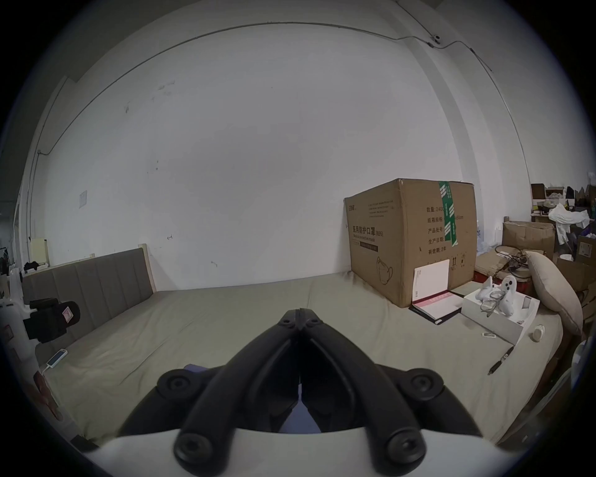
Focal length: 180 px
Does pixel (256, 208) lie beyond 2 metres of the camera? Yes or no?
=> No
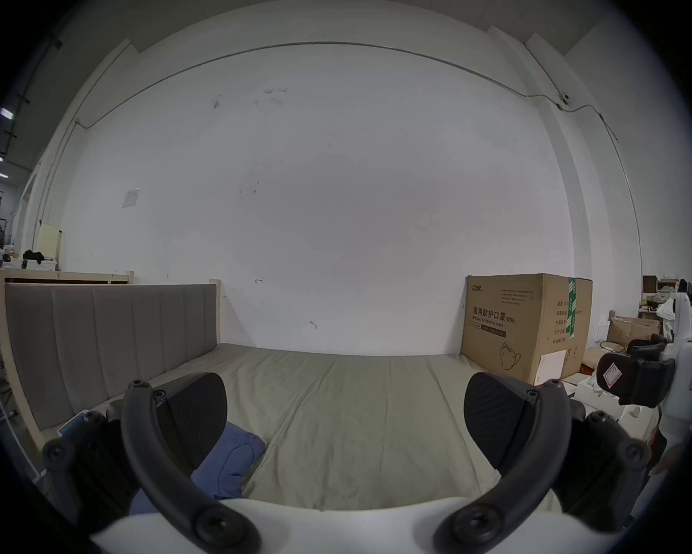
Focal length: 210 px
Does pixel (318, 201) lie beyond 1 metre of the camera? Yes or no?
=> Yes
